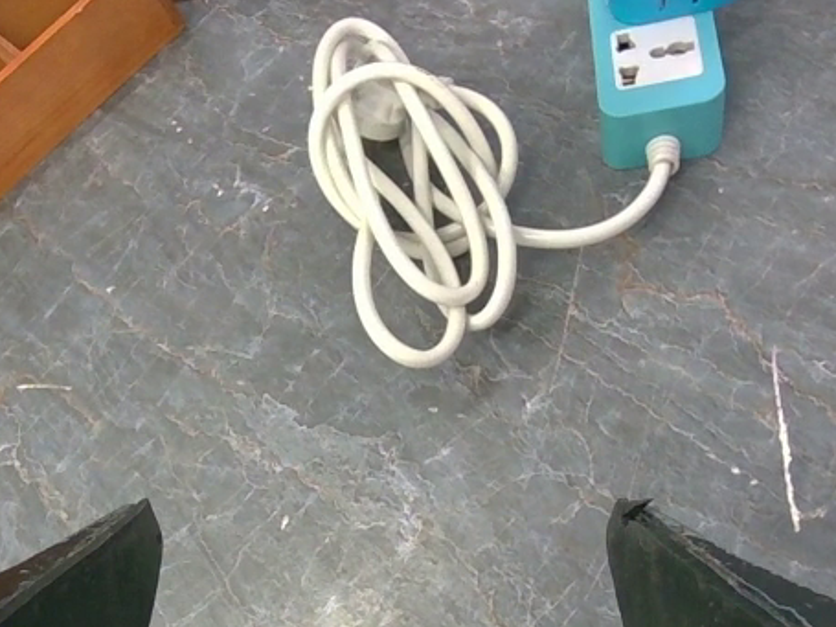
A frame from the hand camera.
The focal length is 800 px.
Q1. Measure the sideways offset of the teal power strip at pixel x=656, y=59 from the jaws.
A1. Roughly 4.3 inches to the right for the teal power strip at pixel x=656, y=59.

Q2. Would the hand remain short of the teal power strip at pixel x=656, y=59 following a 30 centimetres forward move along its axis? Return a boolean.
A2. False

